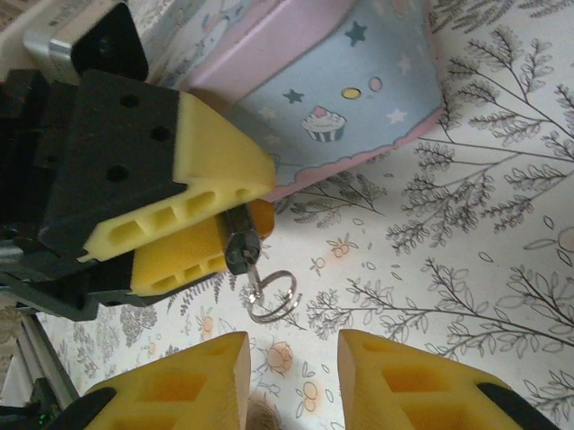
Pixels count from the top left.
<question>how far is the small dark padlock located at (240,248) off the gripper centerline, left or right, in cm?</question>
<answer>Left 1.8 centimeters.</answer>
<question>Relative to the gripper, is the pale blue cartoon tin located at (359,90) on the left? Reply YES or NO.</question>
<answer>NO.</answer>
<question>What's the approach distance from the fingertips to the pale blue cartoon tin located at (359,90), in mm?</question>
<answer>54 millimeters.</answer>
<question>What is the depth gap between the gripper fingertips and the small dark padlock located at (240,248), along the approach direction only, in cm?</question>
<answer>3.8 centimeters.</answer>
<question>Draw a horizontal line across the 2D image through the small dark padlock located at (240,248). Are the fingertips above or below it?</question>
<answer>Below.</answer>
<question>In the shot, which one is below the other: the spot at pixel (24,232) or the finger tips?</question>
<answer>The finger tips.</answer>
